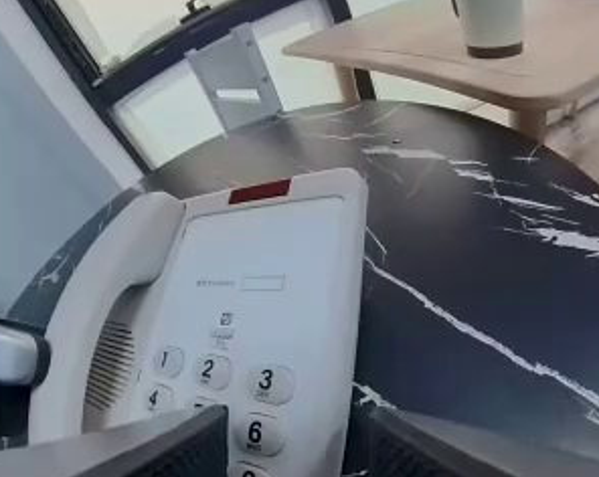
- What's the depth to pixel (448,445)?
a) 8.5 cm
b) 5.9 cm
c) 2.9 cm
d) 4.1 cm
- b) 5.9 cm
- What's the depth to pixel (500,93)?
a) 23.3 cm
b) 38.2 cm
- a) 23.3 cm
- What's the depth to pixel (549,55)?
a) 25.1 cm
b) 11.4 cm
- a) 25.1 cm
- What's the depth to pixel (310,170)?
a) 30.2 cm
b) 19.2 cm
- a) 30.2 cm
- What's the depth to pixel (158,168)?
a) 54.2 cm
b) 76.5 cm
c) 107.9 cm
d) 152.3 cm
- a) 54.2 cm
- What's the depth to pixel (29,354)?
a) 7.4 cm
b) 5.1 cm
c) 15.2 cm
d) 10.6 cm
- d) 10.6 cm
